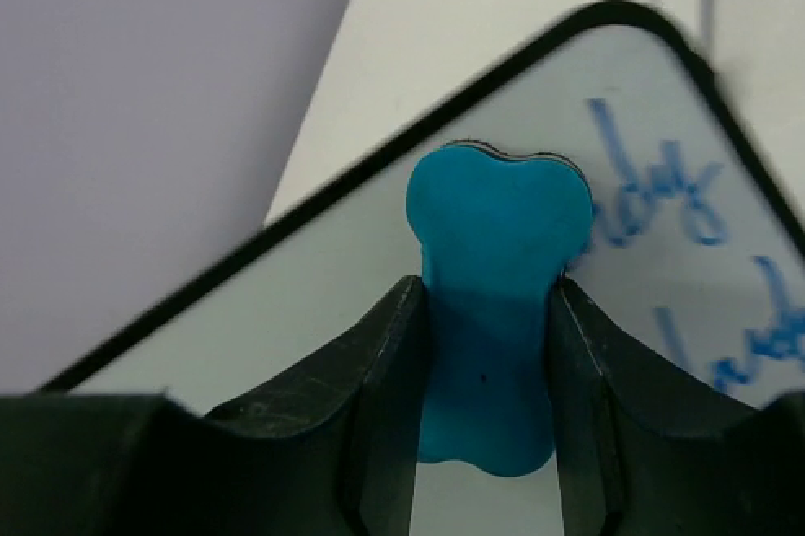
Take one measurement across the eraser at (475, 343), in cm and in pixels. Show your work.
True span ≈ 6.8 cm
Opposite edges: (456, 460), (508, 157)
Span in pixels = √((508 − 456)² + (460 − 157)²) = 307 px
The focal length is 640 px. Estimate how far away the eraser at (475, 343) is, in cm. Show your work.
Distance = focal length × true span ÷ span in pixels = 640 × 6.8 ÷ 307 = 14.2 cm
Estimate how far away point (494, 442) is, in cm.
13.9
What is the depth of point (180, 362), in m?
0.173
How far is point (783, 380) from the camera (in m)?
0.150
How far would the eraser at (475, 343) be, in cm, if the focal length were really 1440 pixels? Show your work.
Distance = focal length × true span ÷ span in pixels = 1440 × 6.8 ÷ 307 = 31.9 cm
